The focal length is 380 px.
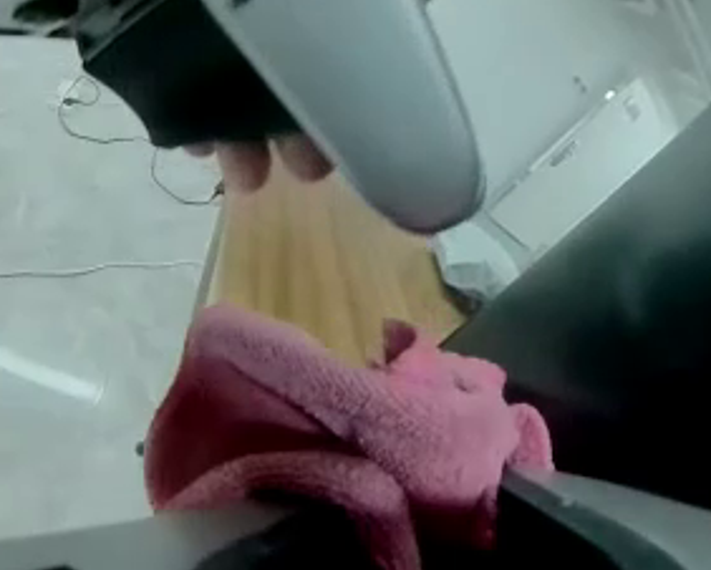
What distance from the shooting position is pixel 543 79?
281.7 cm

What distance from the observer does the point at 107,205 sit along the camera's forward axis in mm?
1274

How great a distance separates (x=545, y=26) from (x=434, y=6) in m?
0.965

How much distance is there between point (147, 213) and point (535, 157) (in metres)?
3.304

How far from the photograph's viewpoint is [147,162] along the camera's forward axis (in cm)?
153.1

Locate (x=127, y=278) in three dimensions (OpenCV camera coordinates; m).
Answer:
(-0.705, -0.018, 1.140)

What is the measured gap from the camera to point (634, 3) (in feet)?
6.964

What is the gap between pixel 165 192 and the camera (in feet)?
4.875

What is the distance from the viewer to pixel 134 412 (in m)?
0.898

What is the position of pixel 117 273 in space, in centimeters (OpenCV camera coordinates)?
(-73.7, -3.3, 113.2)

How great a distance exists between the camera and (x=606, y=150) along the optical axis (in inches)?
125.26

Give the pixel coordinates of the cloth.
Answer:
[371,450]

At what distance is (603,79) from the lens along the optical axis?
275.6cm

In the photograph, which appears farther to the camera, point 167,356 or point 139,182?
point 139,182

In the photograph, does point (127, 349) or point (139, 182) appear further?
point (139, 182)

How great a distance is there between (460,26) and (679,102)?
246.1 centimetres

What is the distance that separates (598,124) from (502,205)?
1.265 m
